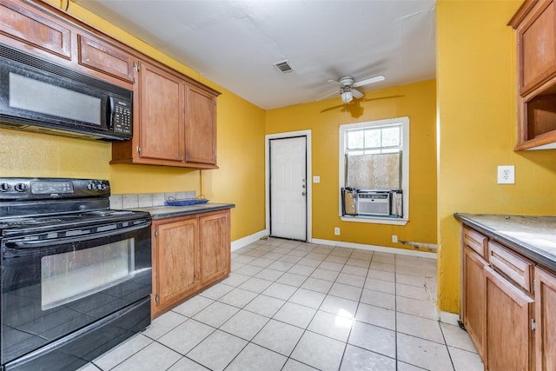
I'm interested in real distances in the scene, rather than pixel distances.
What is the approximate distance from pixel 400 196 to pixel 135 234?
3.53 metres

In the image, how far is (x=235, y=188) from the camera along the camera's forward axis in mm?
3955

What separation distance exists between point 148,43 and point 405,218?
4.10 m

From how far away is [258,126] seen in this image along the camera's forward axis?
4504 millimetres

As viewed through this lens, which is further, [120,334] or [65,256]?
[120,334]

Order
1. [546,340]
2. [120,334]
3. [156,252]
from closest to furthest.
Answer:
[546,340] < [120,334] < [156,252]

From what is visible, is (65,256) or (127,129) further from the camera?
(127,129)

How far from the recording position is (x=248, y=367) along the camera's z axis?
1.43 m

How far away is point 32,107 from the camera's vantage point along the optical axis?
1.43 m

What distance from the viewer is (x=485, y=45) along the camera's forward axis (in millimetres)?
1722

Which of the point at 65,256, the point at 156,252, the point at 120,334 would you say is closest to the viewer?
the point at 65,256

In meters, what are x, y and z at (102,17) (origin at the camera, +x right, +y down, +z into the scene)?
(-1.60, -1.53, 2.08)

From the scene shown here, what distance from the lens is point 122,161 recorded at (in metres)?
2.08

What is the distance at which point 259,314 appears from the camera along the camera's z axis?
77.7 inches

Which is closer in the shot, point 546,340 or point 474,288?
point 546,340

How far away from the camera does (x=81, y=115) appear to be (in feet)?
5.50

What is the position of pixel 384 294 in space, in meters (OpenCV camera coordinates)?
(1.07, 1.10, 2.30)

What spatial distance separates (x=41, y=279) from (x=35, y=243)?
0.69ft

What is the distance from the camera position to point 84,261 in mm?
1456

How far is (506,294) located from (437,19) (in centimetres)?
205

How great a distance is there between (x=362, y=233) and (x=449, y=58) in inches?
107

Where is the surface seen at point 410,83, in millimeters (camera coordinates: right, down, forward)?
(2030, -1557, 3504)

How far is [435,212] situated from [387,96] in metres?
1.93
